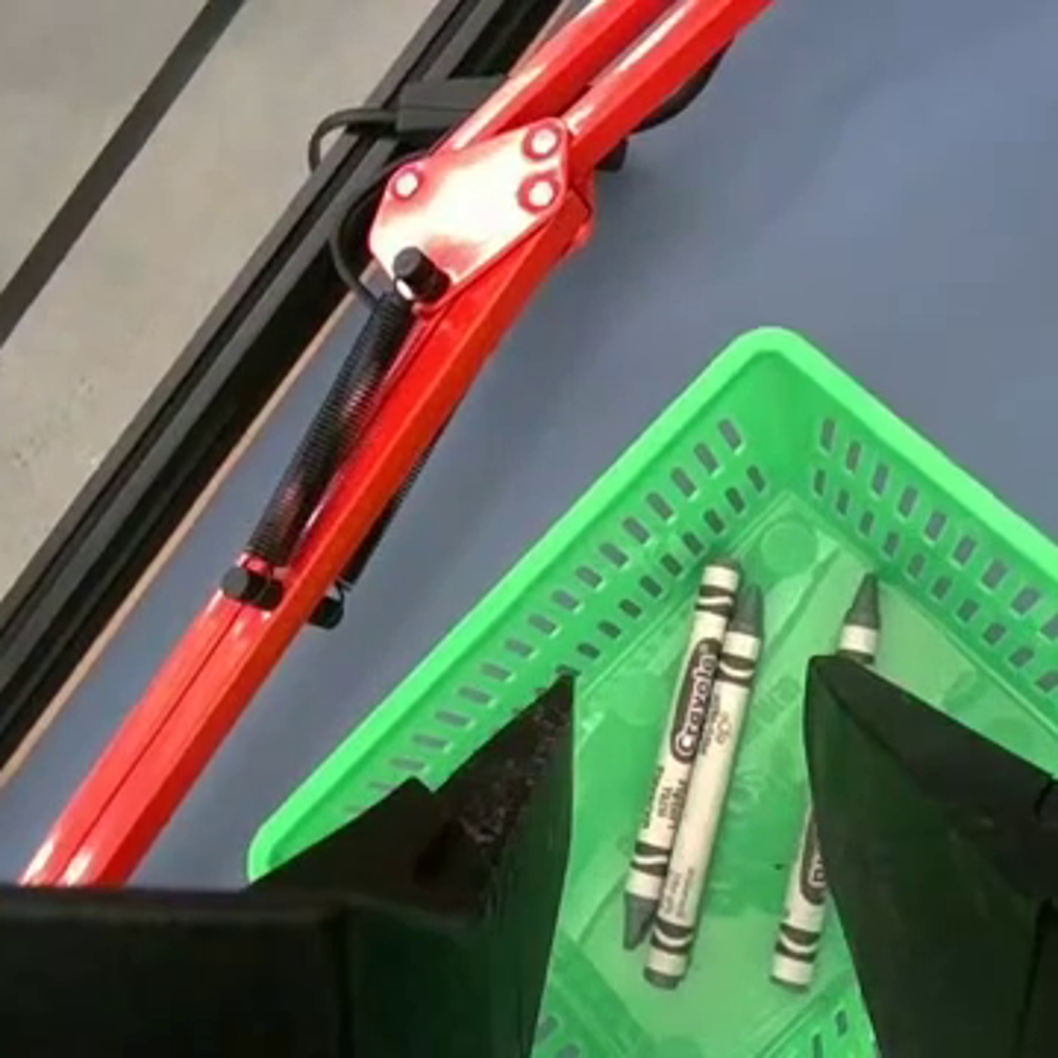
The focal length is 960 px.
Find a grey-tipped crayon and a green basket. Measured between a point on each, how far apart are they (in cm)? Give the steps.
Grey-tipped crayon: at (677, 915), depth ≈ 21.1 cm
Green basket: at (777, 474), depth ≈ 22.4 cm
Gap in the image plane ≈ 10.2 cm
Depth gap = 22.4 - 21.1 = 1.3 cm
Straight-line distance = √(gap in the image plane² + depth gap²) = √(10.2² + 1.3²) = 10.3 cm
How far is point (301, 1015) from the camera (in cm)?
3.7
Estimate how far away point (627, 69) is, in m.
0.216
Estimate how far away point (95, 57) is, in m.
1.646
